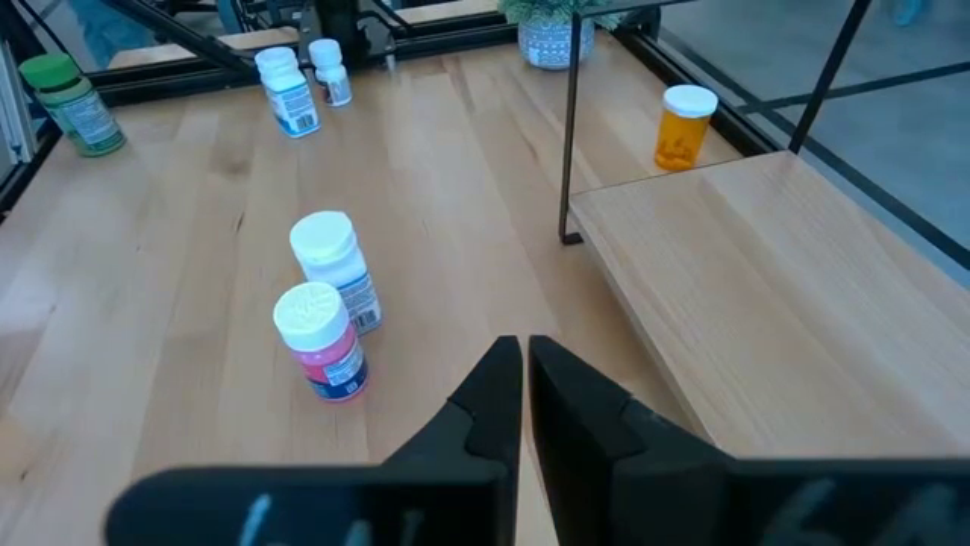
The estimated width of the green bottle seen at column 68, row 97 is 0.048 metres.
The breadth of the white-capped white bottle seen at column 284, row 81 is about 0.041 metres.
The white-capped white bottle seen at column 284, row 81 appears at a camera distance of 0.504 metres.
